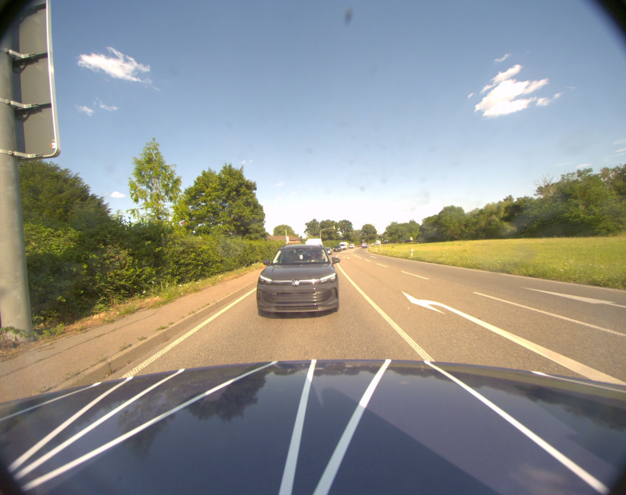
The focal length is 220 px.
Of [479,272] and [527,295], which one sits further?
[479,272]

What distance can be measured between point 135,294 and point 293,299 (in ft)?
16.6

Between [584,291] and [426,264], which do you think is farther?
[426,264]

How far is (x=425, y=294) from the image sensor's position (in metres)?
7.08

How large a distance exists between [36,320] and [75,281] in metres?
0.91

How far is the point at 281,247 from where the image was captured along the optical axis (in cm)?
2780

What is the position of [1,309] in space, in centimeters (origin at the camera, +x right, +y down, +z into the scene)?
(-475, 91, 334)

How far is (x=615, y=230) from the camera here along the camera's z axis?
3677cm

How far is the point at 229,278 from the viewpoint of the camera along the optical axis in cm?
1109

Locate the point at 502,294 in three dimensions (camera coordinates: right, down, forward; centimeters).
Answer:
(569, 134, 664)

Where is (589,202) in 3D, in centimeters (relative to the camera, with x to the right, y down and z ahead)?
(5330, -919, 4252)

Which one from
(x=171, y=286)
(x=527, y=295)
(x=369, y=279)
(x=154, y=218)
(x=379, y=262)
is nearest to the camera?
(x=527, y=295)

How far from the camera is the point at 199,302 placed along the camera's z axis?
21.8ft

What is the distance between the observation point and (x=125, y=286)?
606 cm

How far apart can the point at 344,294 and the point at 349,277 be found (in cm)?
432

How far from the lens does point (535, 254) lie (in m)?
15.9

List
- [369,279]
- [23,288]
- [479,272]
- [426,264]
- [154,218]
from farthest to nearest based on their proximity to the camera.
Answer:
[426,264], [154,218], [479,272], [369,279], [23,288]

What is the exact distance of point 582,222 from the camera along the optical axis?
4132cm

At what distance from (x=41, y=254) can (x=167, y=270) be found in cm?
310

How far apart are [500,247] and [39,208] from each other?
34649 millimetres

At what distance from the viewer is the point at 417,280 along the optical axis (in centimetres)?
989

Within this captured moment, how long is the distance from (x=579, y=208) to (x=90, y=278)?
6766cm

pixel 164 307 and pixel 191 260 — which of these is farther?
pixel 191 260
